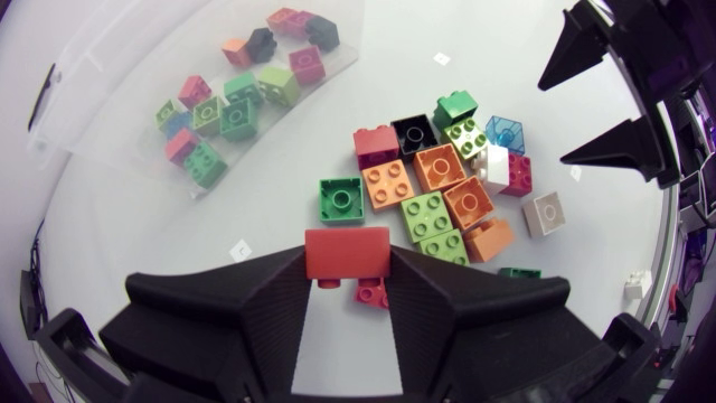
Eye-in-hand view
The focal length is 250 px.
Question: Which is farther from the spot the photo was taken from, the red brick located at (348, 252) or pixel (382, 50)?
Answer: pixel (382, 50)

Question: What depth does the camera see pixel (188, 221) at?
Answer: 8.4 in

Question: Pick the nearer of pixel (375, 233) and pixel (492, 102).
Answer: pixel (375, 233)

Question: How much distance separates the camera from pixel (170, 302)?
Answer: 1.4 in

